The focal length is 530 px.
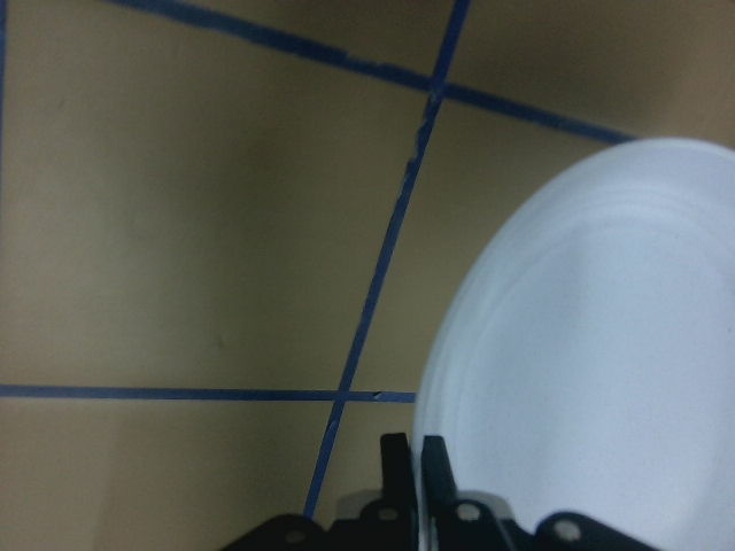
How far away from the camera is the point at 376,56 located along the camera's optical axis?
32.1 centimetres

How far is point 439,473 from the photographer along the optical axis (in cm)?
13.4

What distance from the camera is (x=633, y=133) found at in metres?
0.41

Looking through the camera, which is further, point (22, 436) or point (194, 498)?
point (194, 498)

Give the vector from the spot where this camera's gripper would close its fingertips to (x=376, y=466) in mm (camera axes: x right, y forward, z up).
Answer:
(-7, 321, -113)

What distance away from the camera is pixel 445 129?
1.166ft

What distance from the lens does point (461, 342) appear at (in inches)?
7.42

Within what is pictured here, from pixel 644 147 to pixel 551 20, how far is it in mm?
211

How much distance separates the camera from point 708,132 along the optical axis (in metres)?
0.43

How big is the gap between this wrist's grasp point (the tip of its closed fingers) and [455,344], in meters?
0.05

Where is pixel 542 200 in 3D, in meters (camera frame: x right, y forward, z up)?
(0.058, 0.180, 0.026)

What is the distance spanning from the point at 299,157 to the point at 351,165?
0.116 feet

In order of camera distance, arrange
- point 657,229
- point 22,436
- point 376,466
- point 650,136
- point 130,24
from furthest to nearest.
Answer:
point 376,466 > point 650,136 > point 22,436 > point 130,24 > point 657,229

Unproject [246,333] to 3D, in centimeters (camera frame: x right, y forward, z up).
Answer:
(-8.8, 37.8, -4.0)

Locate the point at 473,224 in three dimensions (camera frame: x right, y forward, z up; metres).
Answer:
(0.077, 0.397, 0.040)

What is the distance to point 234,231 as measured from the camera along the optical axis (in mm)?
342

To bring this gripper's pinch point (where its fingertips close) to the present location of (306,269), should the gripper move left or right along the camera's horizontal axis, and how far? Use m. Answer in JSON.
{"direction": "left", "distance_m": 0.057}

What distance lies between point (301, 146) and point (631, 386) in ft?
0.74

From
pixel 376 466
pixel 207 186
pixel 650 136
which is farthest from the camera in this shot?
pixel 376 466

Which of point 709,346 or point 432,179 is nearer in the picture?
point 709,346

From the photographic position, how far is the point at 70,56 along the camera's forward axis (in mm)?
272

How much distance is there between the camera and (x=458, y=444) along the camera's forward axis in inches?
7.62

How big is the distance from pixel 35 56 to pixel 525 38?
28.4 cm

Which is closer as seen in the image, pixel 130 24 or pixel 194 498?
pixel 130 24

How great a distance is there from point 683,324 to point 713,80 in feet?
0.97

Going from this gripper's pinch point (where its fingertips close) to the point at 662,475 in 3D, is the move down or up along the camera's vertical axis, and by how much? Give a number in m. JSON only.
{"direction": "down", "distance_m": 0.026}

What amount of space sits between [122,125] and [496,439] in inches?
9.95
